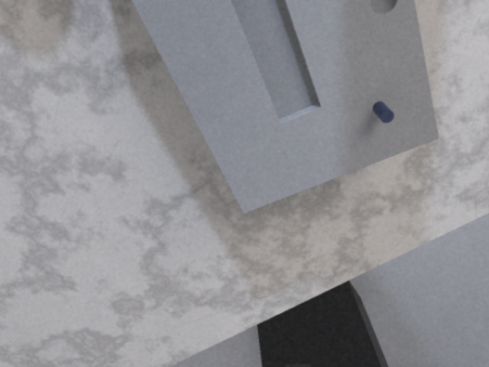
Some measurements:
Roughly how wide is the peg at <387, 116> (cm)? approximately 0.6 cm
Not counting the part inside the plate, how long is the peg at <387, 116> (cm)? approximately 1.2 cm
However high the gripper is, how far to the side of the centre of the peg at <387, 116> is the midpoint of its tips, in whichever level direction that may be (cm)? approximately 9.4 cm
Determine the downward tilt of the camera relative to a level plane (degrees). approximately 58°
